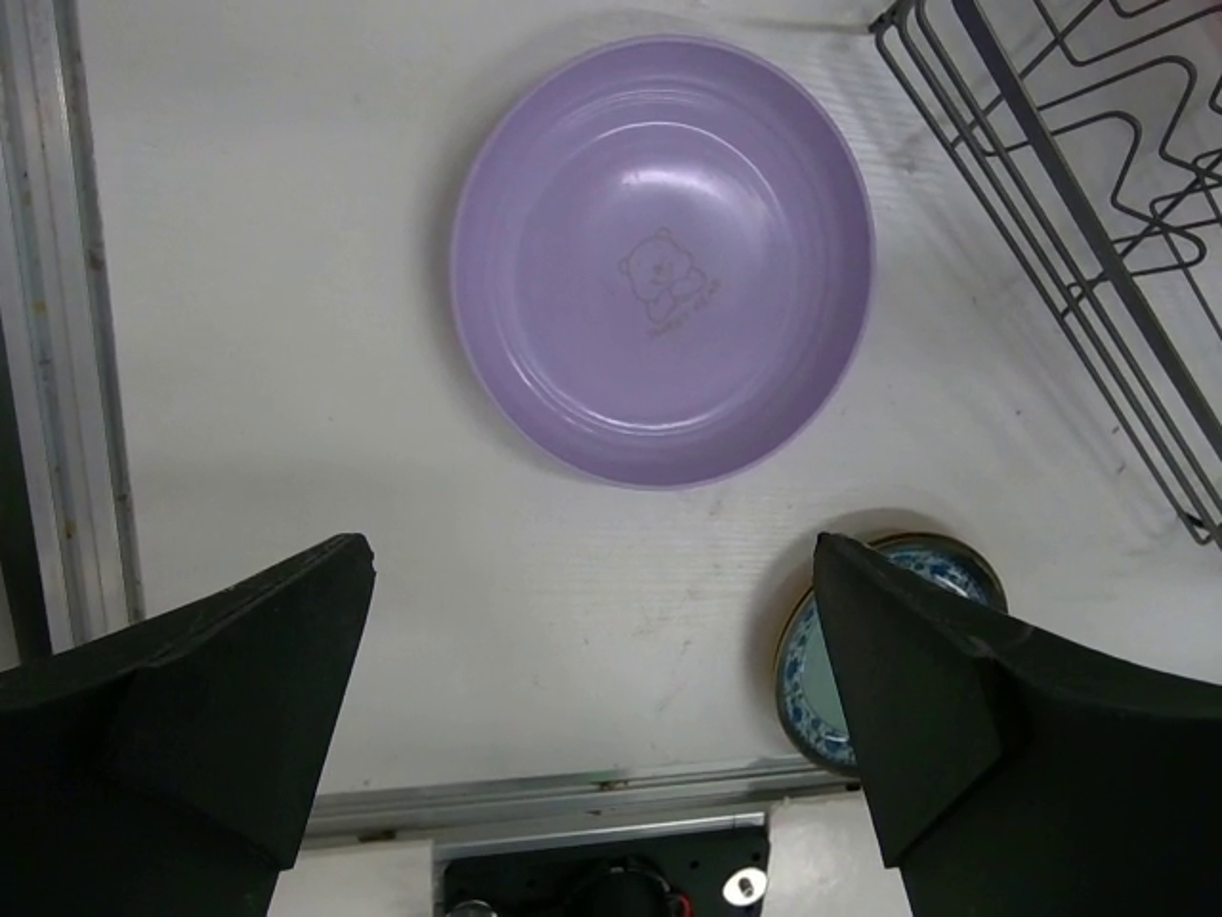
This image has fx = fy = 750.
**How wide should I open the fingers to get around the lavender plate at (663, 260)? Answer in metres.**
approximately 0.199 metres

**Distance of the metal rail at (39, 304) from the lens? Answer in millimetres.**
approximately 328 millimetres

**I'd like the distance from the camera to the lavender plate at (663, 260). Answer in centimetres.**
approximately 35.4 centimetres

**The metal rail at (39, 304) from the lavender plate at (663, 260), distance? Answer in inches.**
approximately 11.1 inches

